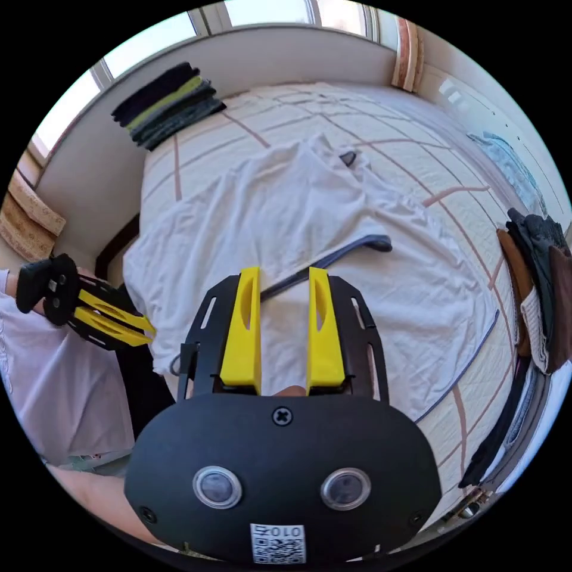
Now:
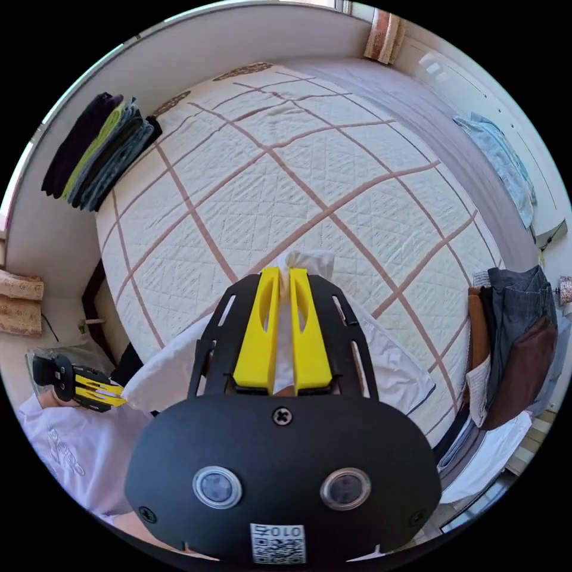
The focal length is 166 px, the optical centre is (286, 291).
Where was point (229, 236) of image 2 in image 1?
[285, 141]
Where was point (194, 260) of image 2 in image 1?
[249, 151]
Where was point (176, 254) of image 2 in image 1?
[231, 150]
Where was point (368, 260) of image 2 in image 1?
[404, 170]
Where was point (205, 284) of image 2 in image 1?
[256, 162]
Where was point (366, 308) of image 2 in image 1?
[411, 197]
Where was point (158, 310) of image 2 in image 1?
[194, 184]
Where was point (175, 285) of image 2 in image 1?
[223, 165]
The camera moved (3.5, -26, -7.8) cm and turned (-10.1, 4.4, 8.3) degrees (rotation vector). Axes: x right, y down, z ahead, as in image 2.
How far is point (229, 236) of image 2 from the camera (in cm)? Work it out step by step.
Match in image 1: (285, 141)
Lens distortion: too large to triangulate
Depth by eye ≈ 28.7 cm
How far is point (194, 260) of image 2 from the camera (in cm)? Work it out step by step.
Match in image 1: (249, 151)
Lens distortion: too large to triangulate
Depth by eye ≈ 28.6 cm
